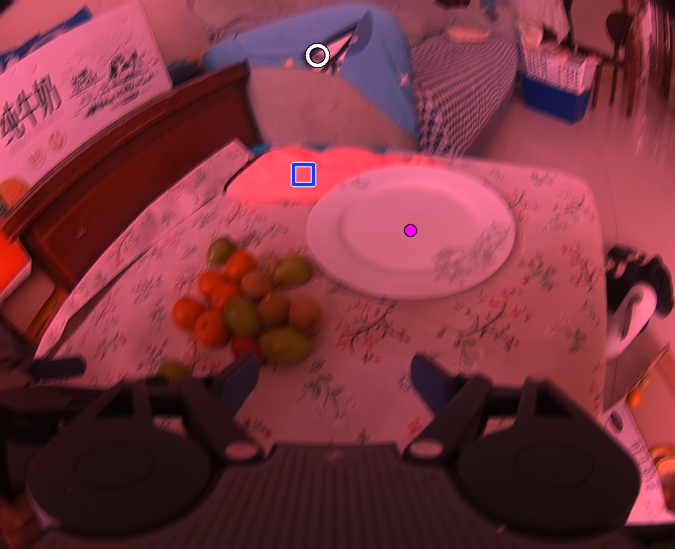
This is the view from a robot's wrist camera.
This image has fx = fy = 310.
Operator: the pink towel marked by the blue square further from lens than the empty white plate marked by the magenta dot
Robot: yes
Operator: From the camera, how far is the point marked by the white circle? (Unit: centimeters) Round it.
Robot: approximately 39 centimetres
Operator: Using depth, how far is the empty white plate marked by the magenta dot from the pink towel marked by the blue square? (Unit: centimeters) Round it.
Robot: approximately 16 centimetres
